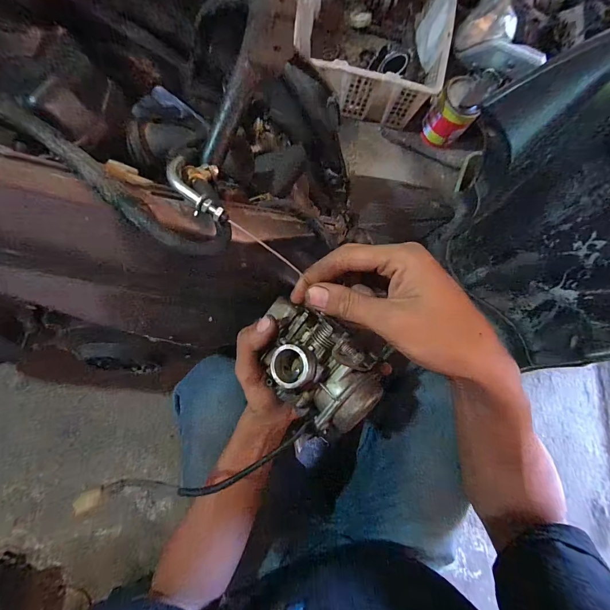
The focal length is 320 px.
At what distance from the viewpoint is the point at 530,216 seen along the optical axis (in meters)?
0.45

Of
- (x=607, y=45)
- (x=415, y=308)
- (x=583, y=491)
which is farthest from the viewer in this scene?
(x=583, y=491)

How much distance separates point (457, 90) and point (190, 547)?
3.372 ft

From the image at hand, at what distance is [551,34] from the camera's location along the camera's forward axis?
34.23 inches

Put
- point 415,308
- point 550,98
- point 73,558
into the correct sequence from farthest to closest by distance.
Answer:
point 73,558 → point 550,98 → point 415,308

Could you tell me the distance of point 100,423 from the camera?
2.329ft

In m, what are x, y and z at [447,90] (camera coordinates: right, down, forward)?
(0.345, -0.519, 0.777)

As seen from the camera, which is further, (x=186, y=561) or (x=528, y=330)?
(x=528, y=330)

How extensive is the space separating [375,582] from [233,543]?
208 millimetres

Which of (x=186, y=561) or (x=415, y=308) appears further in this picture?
(x=186, y=561)

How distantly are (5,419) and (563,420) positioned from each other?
1.34m

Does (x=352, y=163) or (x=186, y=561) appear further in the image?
(x=352, y=163)

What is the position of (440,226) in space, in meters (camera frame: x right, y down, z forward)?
(0.266, -0.155, 0.632)

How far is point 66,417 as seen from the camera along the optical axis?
0.72m

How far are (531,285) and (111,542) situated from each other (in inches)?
37.11

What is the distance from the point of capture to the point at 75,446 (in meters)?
0.71

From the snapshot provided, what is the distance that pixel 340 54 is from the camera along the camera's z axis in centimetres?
90.2

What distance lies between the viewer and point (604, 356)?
0.34 m

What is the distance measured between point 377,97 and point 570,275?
2.064 ft

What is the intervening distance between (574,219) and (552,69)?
10.13 inches

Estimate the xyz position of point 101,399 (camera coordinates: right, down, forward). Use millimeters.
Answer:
(-454, 212, 718)

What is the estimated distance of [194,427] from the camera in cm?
38.1

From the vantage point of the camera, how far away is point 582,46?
18.00 inches
